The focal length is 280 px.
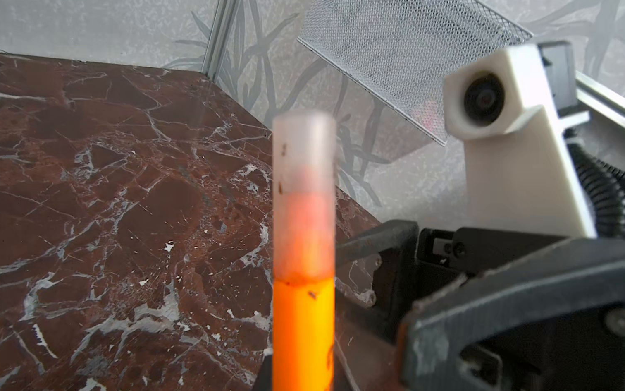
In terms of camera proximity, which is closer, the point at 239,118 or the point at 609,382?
the point at 609,382

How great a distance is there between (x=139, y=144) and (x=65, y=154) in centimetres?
9.3

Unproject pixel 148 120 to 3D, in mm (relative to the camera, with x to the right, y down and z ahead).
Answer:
(-274, -115, 462)

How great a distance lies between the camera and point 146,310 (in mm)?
247

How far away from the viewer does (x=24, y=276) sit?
8.60 inches

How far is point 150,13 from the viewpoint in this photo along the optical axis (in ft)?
1.942

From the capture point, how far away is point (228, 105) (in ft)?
2.185

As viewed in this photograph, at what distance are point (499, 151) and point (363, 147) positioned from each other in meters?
0.555

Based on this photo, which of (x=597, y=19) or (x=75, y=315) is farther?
(x=597, y=19)

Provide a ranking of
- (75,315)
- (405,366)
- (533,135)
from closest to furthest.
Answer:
(405,366), (533,135), (75,315)

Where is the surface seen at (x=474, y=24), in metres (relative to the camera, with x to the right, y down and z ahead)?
(0.276, -0.272, 0.504)

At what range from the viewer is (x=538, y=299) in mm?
71

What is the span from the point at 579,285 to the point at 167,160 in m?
0.450

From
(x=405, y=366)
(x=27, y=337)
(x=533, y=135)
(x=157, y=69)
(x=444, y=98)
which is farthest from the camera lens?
(x=157, y=69)

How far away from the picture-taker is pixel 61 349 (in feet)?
0.645

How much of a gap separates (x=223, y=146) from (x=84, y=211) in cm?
26.3

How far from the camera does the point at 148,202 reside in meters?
0.340

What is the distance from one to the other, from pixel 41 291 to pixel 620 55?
81.0cm

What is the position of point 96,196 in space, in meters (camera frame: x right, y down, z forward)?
(-0.245, 0.001, 0.308)

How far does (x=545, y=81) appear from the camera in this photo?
0.115 meters

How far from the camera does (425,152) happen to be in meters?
0.623

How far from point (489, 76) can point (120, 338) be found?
0.985 ft

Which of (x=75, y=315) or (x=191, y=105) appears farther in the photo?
(x=191, y=105)
